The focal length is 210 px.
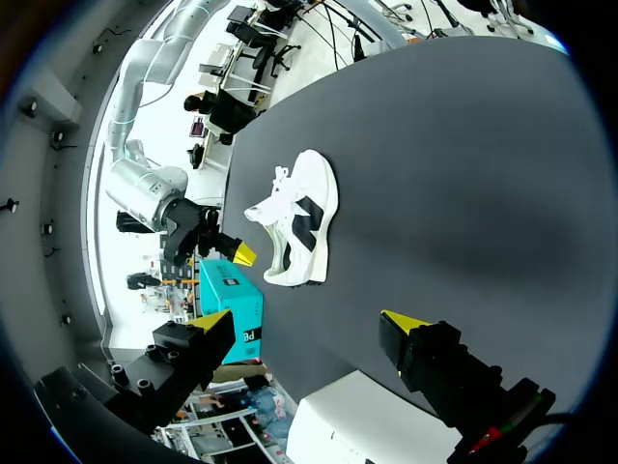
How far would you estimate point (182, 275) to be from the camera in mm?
2627

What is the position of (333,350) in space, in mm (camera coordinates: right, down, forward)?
(58, 248, 397)

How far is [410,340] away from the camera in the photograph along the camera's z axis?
0.067 m

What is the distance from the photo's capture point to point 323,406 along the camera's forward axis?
23.5 centimetres

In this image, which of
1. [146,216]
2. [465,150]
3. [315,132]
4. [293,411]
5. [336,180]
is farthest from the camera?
[293,411]

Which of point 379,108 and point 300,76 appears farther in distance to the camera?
point 300,76

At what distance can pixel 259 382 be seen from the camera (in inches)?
89.28

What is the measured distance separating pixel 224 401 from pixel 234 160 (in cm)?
310.3

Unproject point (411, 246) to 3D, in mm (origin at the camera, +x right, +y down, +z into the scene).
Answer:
(159, 13, 281)

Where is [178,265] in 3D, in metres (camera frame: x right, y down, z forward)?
(-0.220, 0.048, 0.296)

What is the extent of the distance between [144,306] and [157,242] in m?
1.278

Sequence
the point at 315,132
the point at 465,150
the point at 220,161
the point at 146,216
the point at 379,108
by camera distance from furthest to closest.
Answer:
the point at 220,161 → the point at 315,132 → the point at 379,108 → the point at 146,216 → the point at 465,150

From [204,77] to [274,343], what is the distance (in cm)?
377.0

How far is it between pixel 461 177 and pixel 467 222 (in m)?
0.064

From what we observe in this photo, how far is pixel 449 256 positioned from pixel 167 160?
3414 millimetres

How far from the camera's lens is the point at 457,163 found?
219 mm

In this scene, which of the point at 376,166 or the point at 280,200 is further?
the point at 280,200

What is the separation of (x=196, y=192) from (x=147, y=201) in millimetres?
3005

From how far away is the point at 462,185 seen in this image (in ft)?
0.709

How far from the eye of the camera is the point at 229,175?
1.059m

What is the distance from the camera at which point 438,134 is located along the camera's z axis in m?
0.236

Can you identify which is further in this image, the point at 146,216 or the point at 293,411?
the point at 293,411

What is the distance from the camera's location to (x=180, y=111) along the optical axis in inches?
90.87
